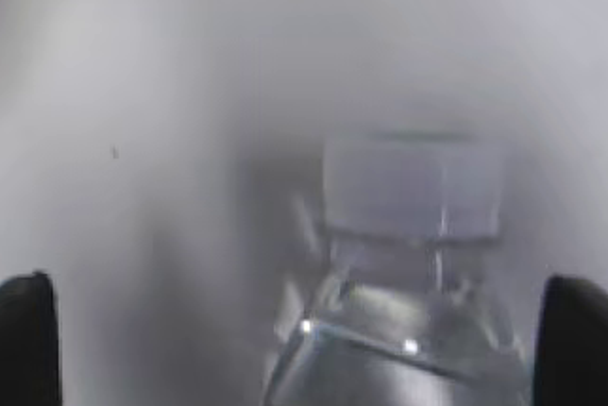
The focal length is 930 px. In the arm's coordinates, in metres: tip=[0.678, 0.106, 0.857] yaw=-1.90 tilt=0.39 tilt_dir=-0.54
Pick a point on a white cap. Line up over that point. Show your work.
White cap: at (406, 186)
Spot straight below the gripper: (256, 260)
Gap right in the picture ≈ 0.034 m
Gap up in the picture ≈ 0.016 m
Picture right, in the arm's axes = (cos(yaw), sin(yaw)) = (cos(-1.90), sin(-1.90)) = (-0.323, -0.946)
Picture up, in the arm's axes = (-sin(yaw), cos(yaw)) = (0.946, -0.323)
Move = gap right × picture right + gap up × picture up = 0.034 × (-0.323, -0.946) + 0.016 × (0.946, -0.323) = (0.004, -0.037) m
Goal = tip + move = (0.678, 0.106) + (0.004, -0.037) = (0.682, 0.069) m
Length of the move = √(0.004² + (-0.037)²) = 0.037 m
Lined up to begin with (within 0.02 m)? 0.037 ≥ 0.02, so no
